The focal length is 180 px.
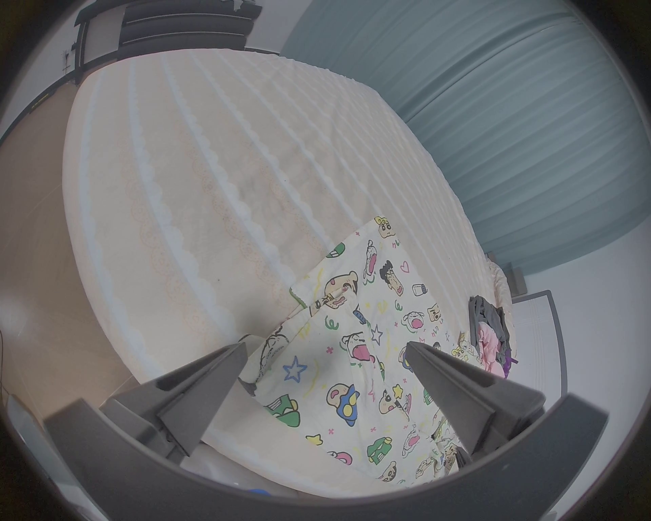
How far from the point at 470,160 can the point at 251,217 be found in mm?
1580

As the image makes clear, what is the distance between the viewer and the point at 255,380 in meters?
0.111

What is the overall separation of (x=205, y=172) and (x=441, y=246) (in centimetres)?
57.7

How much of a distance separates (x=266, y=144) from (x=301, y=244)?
16.5cm

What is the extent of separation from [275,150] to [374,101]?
34.79 inches

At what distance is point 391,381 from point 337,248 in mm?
206

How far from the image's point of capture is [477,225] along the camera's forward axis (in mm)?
1193

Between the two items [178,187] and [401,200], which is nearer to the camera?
[178,187]

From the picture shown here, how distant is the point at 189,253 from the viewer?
0.440 ft

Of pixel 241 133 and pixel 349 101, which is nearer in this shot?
pixel 241 133

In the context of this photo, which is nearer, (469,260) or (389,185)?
(389,185)

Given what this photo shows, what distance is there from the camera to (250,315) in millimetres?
150

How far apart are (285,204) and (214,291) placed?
13.4 cm

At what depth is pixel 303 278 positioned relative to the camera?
191 mm

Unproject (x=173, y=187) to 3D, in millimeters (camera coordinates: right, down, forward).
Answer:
(-155, -75, 138)

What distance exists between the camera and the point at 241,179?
189 millimetres

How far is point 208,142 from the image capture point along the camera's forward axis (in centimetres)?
17.4

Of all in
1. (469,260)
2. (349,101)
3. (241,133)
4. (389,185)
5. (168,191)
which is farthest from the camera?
(469,260)

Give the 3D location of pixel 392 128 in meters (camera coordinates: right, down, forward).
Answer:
(0.300, -0.581, 0.639)

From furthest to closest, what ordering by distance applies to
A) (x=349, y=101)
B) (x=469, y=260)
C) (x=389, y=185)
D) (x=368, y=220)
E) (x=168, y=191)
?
(x=469, y=260), (x=349, y=101), (x=389, y=185), (x=368, y=220), (x=168, y=191)

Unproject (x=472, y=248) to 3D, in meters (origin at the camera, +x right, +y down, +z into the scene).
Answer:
(0.784, -0.062, 0.765)

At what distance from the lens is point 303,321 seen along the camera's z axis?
0.166 m

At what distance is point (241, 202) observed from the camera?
0.594ft
